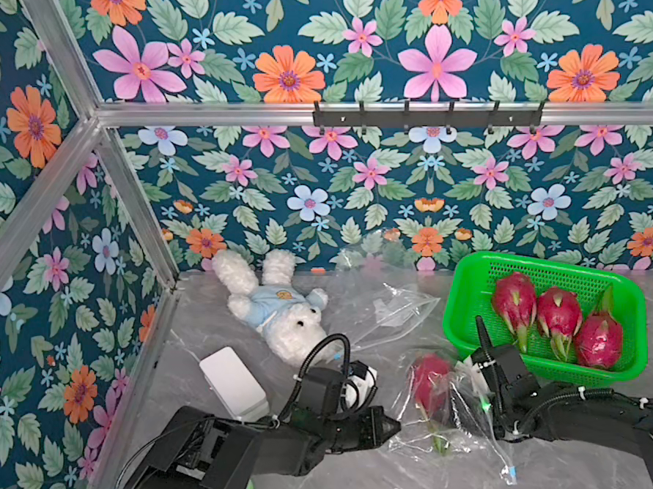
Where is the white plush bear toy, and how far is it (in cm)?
(270, 300), 105.4 cm
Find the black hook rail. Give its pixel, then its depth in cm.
(361, 117), 92.7 cm
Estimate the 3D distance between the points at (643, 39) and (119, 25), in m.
0.831
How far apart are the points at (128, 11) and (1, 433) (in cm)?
65.8
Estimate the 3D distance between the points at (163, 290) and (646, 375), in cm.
105.0
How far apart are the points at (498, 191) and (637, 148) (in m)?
0.268
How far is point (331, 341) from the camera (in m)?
0.801
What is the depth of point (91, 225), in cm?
97.9
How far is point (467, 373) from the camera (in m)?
0.890
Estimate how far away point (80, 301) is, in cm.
95.4
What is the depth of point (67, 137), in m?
0.888
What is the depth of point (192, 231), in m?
1.164
